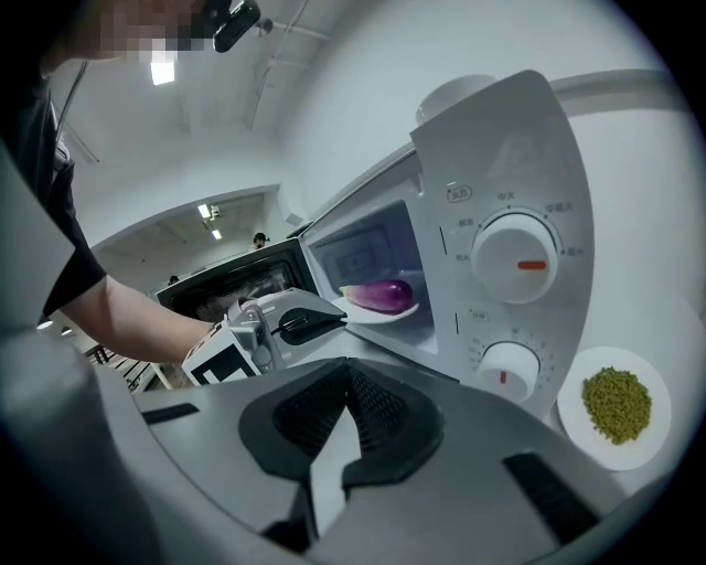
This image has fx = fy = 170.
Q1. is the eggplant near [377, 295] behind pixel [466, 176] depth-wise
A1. yes

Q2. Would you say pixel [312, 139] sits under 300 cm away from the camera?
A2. yes

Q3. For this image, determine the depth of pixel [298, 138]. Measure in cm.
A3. 173 cm from the camera.

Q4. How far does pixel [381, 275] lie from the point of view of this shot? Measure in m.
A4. Its depth is about 0.52 m.

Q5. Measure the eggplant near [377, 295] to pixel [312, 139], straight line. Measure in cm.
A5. approx 214 cm

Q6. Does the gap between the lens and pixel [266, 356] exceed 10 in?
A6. no

